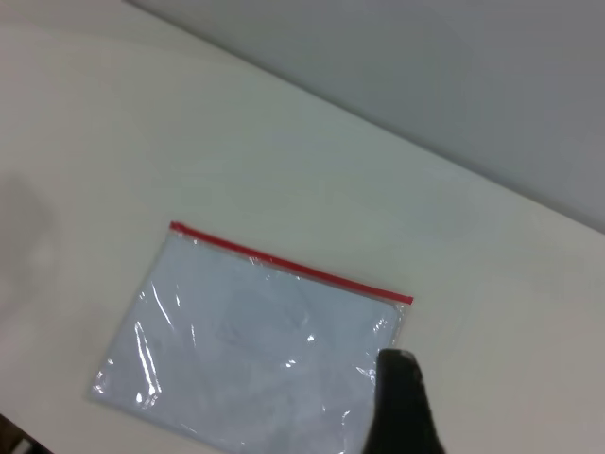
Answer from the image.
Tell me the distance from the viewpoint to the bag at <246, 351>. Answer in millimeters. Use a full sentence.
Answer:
The distance between the lens and the bag at <246, 351> is 668 mm.
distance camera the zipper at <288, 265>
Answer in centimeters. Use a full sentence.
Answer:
Along the camera's viewing axis, the zipper at <288, 265> is 71 cm out.
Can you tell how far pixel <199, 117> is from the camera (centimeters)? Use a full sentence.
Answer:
Pixel <199, 117> appears at a camera distance of 82 cm.
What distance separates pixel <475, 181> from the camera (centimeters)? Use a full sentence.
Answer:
From the viewpoint of this photo, pixel <475, 181> is 77 cm away.
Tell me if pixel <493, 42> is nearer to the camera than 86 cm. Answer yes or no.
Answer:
Yes
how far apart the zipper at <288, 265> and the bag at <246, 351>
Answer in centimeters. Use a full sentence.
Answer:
The real-world distance between the zipper at <288, 265> and the bag at <246, 351> is approximately 12 cm.
